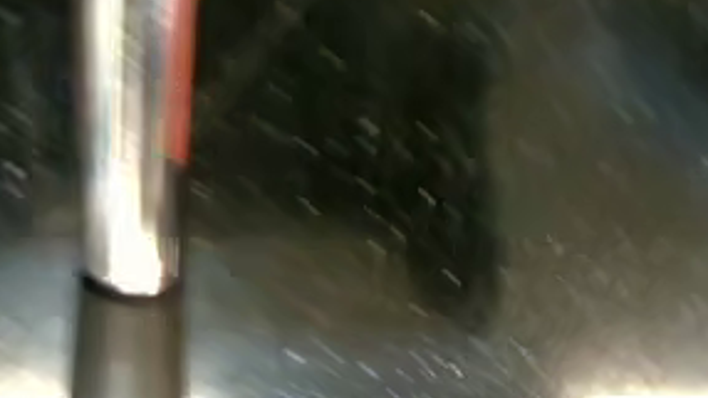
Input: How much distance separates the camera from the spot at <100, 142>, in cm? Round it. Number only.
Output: 9
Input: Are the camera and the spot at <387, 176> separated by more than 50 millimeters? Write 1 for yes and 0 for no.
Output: 1
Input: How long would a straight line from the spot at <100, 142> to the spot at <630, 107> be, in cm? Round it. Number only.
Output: 6
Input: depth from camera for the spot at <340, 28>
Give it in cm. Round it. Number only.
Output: 9
